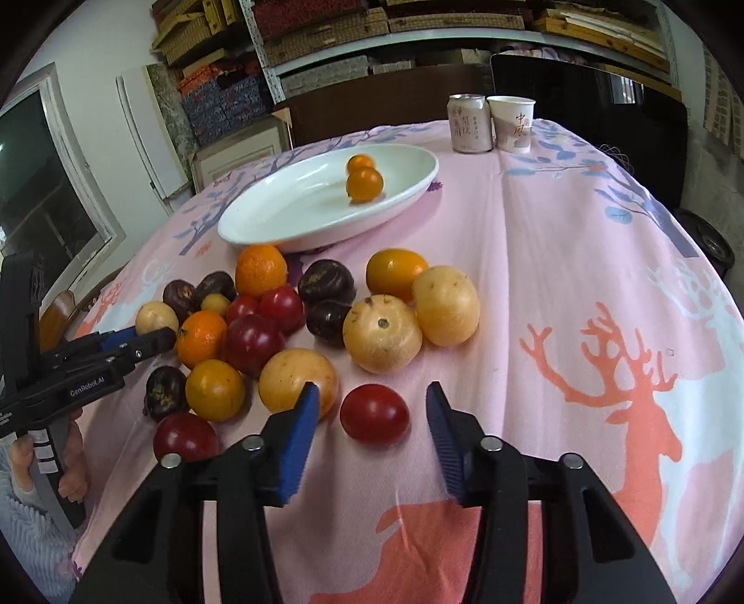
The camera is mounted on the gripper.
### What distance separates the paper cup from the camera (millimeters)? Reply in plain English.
The camera's distance to the paper cup comes out to 296 mm.

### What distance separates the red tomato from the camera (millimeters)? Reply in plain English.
The camera's distance to the red tomato comes out to 117 mm.

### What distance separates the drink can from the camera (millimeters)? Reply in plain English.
The camera's distance to the drink can comes out to 321 mm.

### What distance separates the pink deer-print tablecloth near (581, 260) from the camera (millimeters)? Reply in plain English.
The camera's distance to the pink deer-print tablecloth comes out to 165 mm.

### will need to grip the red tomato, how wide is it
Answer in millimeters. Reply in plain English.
To fit around the red tomato, the fingers should spread 32 mm.

